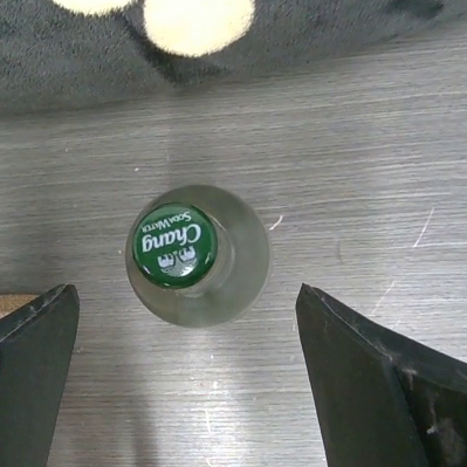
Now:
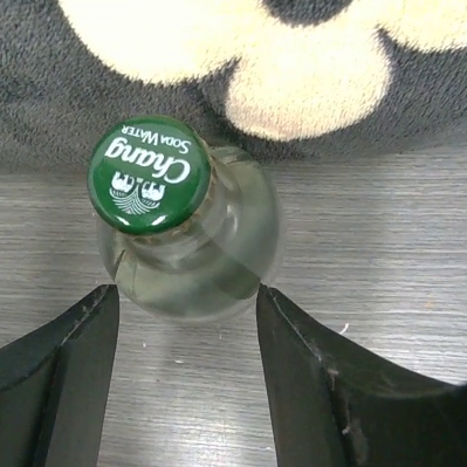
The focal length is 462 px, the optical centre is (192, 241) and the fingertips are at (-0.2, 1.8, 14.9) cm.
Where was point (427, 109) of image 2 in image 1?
[291, 19]
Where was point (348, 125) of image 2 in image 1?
[239, 38]
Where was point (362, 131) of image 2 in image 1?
[252, 42]
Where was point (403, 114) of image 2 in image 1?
[274, 24]
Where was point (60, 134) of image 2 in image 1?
[30, 64]
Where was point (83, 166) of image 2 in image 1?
[49, 96]
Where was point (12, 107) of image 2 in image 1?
out of view
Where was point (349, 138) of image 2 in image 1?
[245, 49]
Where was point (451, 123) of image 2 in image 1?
[315, 30]
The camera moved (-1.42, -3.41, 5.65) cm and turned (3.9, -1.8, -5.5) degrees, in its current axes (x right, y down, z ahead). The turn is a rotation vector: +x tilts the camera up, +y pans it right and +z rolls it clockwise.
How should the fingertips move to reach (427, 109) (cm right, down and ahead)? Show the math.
Same point in image 1: (291, 19)
Lens distortion: small
With the camera's turn undone = (291, 19) rotated by (-3.9, 1.8, 5.5) degrees = (322, 66)
Shift in x = 322 - 427 = -105 px
Pixels from centre = 322 - 192 = 130 px
Depth = (focal length × move right - pixels from centre × move ahead) / shift = (462 × (-1.42) - 130 × 5.65) / (-105) = (-656.04 - 734.5) / (-105) = -1390.54 / (-105) = 13.2 cm
Right of the camera = (x - centre x) × depth / focal length = (427 - 192) × 13.2 / 462 = 6.7 cm
Down from the camera = (y - centre y) × depth / focal length = (109 - 241) × 13.2 / 462 = -3.8 cm
Offset = (right, down, depth) - fingertips = (6.7, -3.8, 13.2) - (-0.2, 1.8, 14.9) = (6.9, -5.6, -1.7) cm
Between the fingers? no
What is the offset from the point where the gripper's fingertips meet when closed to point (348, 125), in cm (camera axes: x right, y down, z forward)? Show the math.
Same point in image 1: (239, 38)
Lens distortion: small
With the camera's turn undone = (239, 38) rotated by (-3.9, 1.8, 5.5) degrees = (270, 80)
Shift in x = 270 - 348 = -78 px
Pixels from centre = 270 - 192 = 78 px
Depth = (focal length × move right - pixels from centre × move ahead) / shift = (462 × (-1.42) - 78 × 5.65) / (-78) = (-656.04 - 440.7) / (-78) = -1096.74 / (-78) = 14.1 cm
Right of the camera = (x - centre x) × depth / focal length = (348 - 192) × 14.1 / 462 = 4.8 cm
Down from the camera = (y - centre y) × depth / focal length = (125 - 241) × 14.1 / 462 = -3.5 cm
Offset = (right, down, depth) - fingertips = (4.8, -3.5, 14.1) - (-0.2, 1.8, 14.9) = (5.0, -5.3, -0.8) cm
Between the fingers? no
